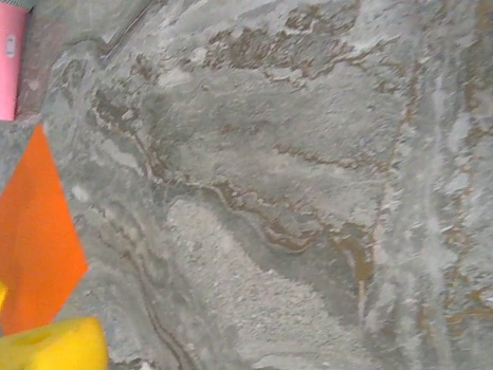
the orange paper at (35, 255) horizontal side vs hand - left
the orange paper at (35, 255) distance to camera - 425 millimeters
